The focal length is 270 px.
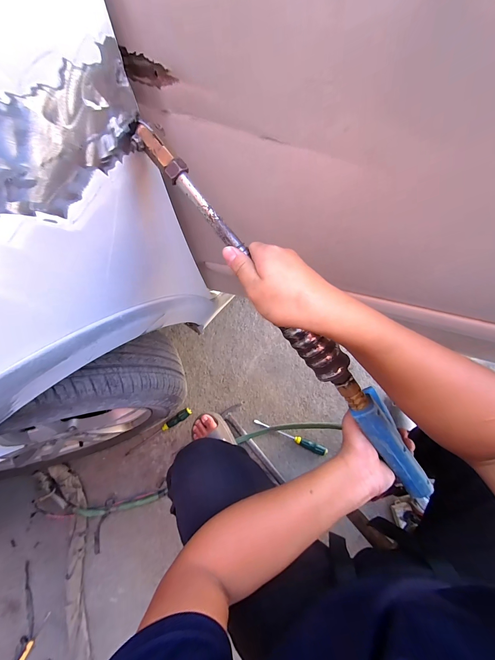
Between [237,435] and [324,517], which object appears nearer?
[324,517]

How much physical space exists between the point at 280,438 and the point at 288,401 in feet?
0.407

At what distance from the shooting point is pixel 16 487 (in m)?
0.832

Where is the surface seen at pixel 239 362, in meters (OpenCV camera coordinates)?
(-0.027, 0.119, 0.985)

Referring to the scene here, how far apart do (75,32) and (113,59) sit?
3.1cm

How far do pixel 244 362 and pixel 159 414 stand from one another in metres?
0.363

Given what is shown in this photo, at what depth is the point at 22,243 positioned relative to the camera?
26.2 cm

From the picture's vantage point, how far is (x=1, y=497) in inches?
32.94

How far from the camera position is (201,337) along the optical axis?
3.295 feet

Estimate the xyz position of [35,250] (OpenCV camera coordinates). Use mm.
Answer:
(-215, -81, 274)

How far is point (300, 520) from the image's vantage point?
336mm

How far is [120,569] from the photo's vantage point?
2.544ft

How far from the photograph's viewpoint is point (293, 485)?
1.159 feet

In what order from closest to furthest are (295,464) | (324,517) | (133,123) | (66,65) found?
(66,65)
(133,123)
(324,517)
(295,464)

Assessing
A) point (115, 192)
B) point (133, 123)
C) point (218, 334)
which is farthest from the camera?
point (218, 334)

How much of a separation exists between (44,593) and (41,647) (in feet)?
0.373

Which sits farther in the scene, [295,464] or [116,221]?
[295,464]

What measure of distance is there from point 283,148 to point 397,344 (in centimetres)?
22.9

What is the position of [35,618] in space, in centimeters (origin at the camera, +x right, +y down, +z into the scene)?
(-58.2, 79.4, 74.1)

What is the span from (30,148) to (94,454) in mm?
919

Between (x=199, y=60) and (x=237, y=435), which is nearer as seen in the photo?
(x=199, y=60)

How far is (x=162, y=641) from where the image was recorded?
0.222 meters

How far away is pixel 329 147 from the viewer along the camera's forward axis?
0.270m
